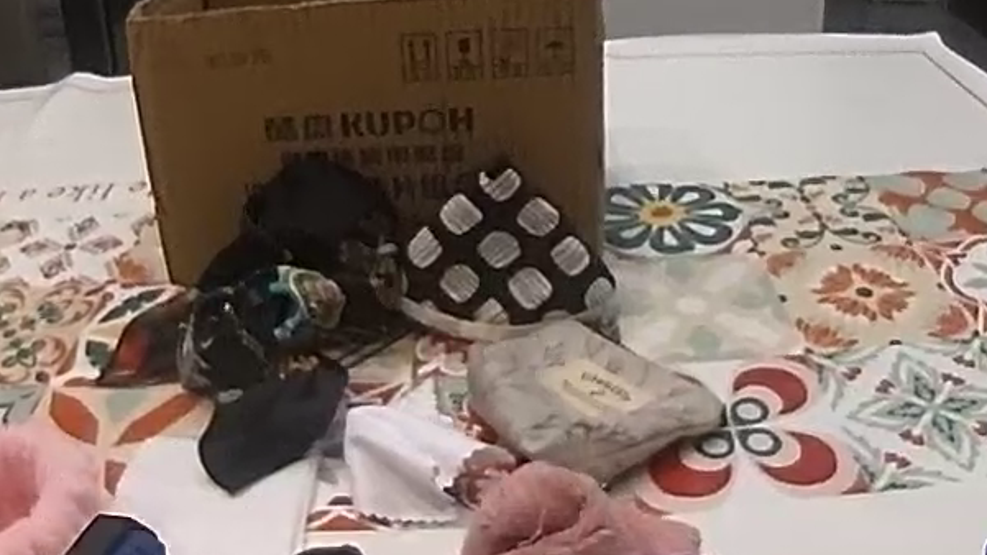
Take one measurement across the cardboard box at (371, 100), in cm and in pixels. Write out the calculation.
Physical size ≈ 22.9 cm
Opposite edges: (142, 125), (603, 76)
Size in pixels = √((603 − 142)² + (125 − 76)²) = 464 px
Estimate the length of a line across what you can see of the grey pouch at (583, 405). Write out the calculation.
Physical size ≈ 8.9 cm
Opposite edges: (473, 352), (667, 446)
Size in pixels = √((667 − 473)² + (446 − 352)²) = 216 px
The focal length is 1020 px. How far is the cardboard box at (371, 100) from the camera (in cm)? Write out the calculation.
Distance = focal length × physical size / size in pixels = 1020 × 22.9 / 464 = 50.3 cm
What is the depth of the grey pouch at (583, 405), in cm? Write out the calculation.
Distance = focal length × physical size / size in pixels = 1020 × 8.9 / 216 = 42.0 cm
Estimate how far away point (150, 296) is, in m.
0.519
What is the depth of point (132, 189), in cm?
64.9
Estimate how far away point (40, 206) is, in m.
0.629
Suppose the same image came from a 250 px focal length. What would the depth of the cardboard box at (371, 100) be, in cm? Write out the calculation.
Distance = focal length × physical size / size in pixels = 250 × 22.9 / 464 = 12.3 cm
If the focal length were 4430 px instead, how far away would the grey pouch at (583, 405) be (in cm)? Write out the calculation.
Distance = focal length × physical size / size in pixels = 4430 × 8.9 / 216 = 182.5 cm
